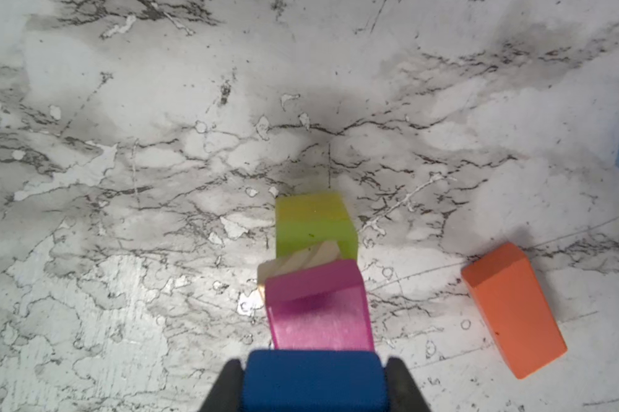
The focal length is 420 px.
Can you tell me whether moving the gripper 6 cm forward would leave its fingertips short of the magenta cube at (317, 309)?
nope
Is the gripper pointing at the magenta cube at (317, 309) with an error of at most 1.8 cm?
yep
